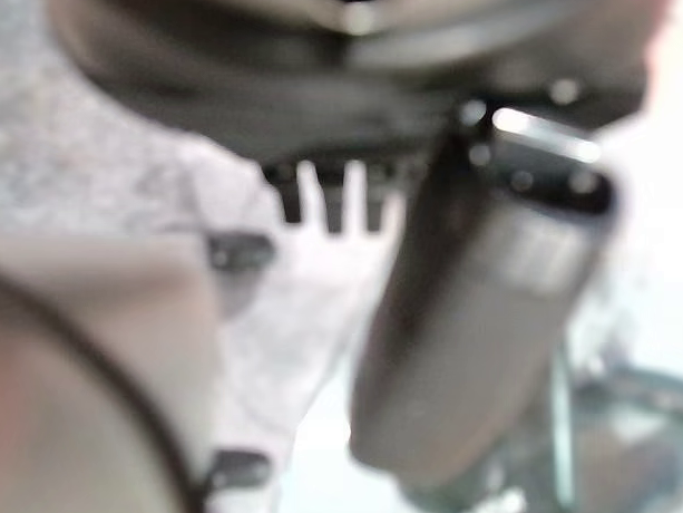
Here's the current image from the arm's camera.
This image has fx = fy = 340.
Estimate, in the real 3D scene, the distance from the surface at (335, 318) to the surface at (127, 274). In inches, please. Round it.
19 in

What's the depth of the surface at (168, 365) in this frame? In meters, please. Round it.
0.11 m

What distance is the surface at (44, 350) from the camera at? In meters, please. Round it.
0.08 m

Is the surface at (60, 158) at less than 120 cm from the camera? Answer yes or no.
yes

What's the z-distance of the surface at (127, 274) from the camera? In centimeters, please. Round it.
12 cm

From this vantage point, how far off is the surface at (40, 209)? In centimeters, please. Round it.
49 cm

